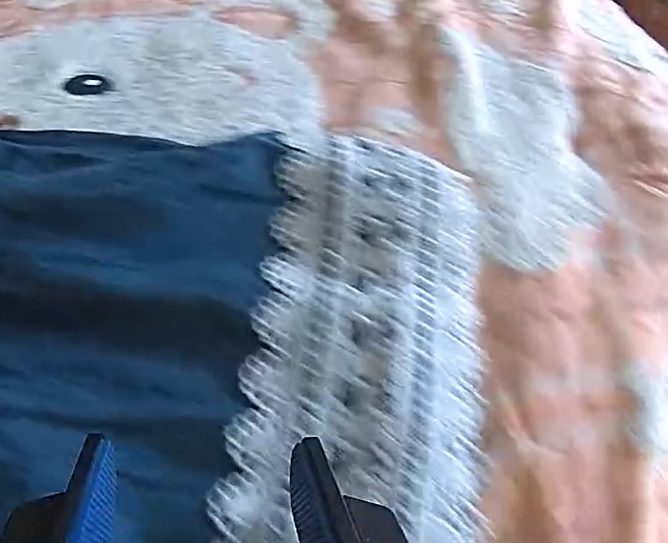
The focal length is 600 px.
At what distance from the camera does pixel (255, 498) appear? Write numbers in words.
six inches
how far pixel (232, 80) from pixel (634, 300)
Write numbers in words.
nine inches
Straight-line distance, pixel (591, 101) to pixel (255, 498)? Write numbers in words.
eleven inches
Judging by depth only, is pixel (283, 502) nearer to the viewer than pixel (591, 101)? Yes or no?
yes
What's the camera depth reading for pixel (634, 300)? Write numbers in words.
eight inches
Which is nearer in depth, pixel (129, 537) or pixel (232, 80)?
pixel (129, 537)
